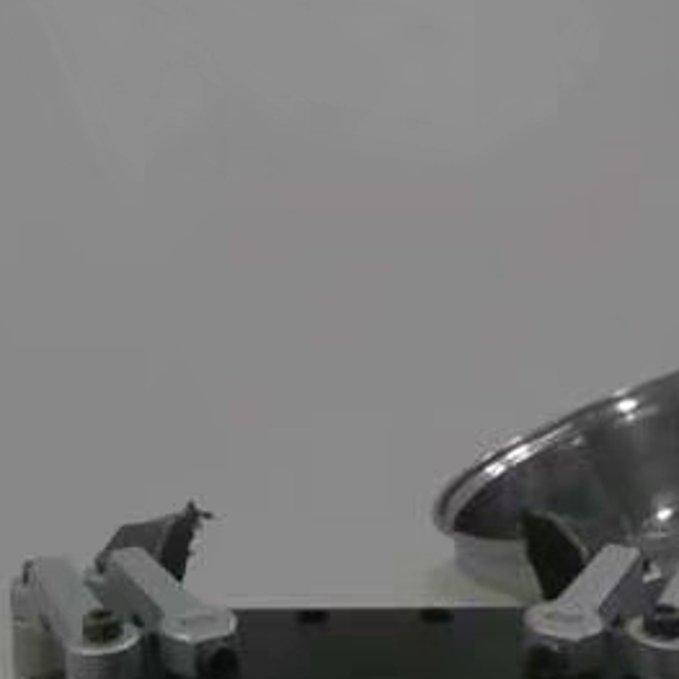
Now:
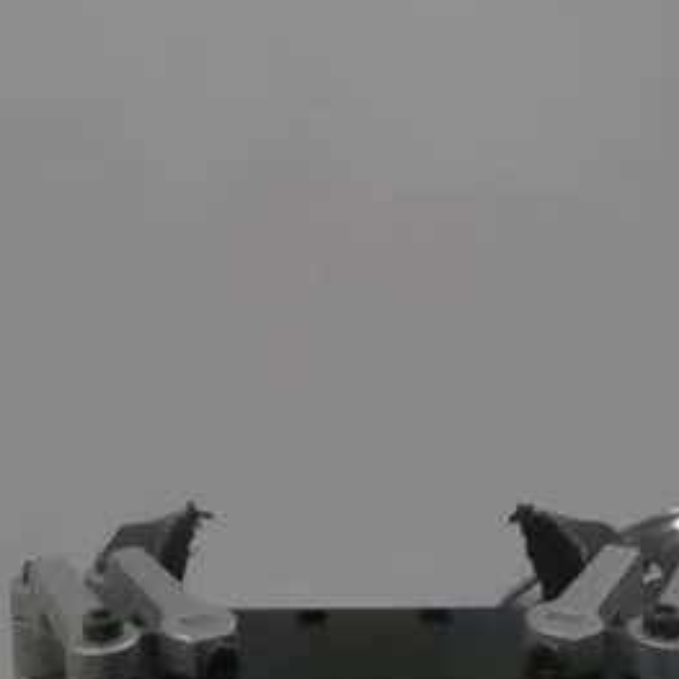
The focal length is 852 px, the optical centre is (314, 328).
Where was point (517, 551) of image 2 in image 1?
[465, 460]
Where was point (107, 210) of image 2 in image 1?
[26, 137]
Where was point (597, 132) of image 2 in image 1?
[525, 39]
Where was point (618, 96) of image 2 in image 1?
[544, 1]
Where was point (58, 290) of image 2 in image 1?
out of view
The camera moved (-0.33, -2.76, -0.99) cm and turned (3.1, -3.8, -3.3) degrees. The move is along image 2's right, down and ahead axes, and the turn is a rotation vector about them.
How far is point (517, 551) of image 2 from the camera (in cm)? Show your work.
In image 1: (465, 460)
Lens distortion: small
Corrected for the turn = (465, 460) rotated by (-3.1, 3.8, 3.3) degrees = (516, 520)
Disparity in y = 520 - 551 = -31 px
Pixels from centre = 520 - 328 = 192 px
Depth = (focal length * move down - pixels from centre * move ahead) / disparity = (852 * (-2.76) - 192 * (-0.99)) / (-31) = (-2351.52 - (-190.08)) / (-31) = -2161.44 / (-31) = 69.7 cm
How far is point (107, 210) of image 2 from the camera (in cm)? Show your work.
In image 1: (26, 137)
Lens distortion: small
Corrected for the turn = (26, 137) rotated by (-3.1, 3.8, 3.3) degrees = (100, 174)
Disparity in y = 174 - 210 = -36 px
Pixels from centre = 174 - 328 = -154 px
Depth = (focal length * move down - pixels from centre * move ahead) / disparity = (852 * (-2.76) - (-154) * (-0.99)) / (-36) = (-2351.52 - 152.46) / (-36) = -2503.98 / (-36) = 69.6 cm
